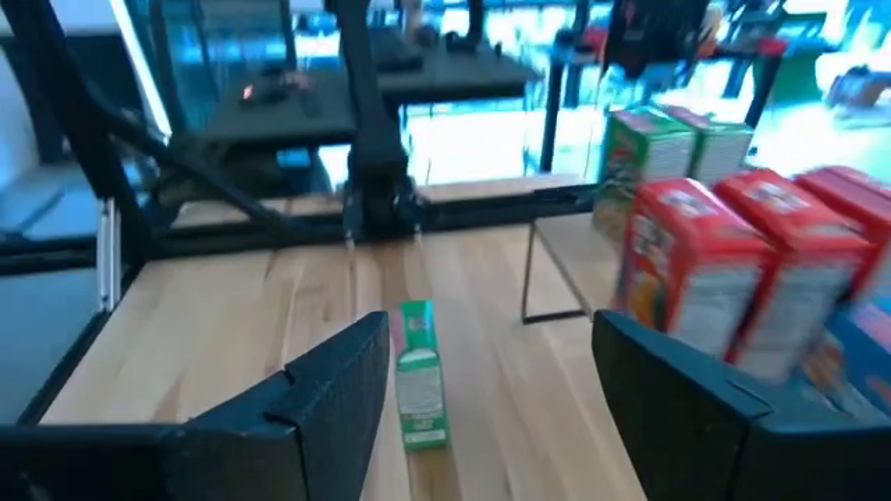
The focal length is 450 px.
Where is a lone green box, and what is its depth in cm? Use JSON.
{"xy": [416, 375], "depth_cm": 35.7}
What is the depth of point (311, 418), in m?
0.063
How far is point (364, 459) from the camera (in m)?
0.087
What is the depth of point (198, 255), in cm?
69.6
